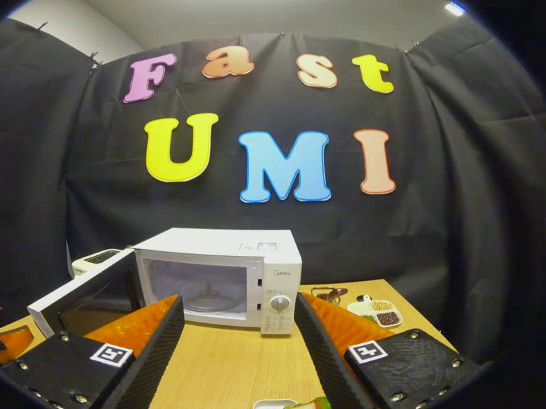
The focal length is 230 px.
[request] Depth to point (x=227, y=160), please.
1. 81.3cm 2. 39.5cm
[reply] 1. 81.3cm
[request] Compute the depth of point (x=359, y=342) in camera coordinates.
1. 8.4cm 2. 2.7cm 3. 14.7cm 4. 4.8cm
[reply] 1. 8.4cm
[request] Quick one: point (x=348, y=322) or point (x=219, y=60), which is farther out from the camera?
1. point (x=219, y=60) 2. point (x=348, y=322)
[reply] 1. point (x=219, y=60)
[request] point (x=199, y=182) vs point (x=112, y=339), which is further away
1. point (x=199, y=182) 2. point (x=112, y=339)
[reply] 1. point (x=199, y=182)
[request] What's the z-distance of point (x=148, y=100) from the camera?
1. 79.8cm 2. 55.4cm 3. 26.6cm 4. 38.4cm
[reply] 1. 79.8cm
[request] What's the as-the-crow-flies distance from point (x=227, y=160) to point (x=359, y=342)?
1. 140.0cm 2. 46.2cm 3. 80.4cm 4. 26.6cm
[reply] 3. 80.4cm
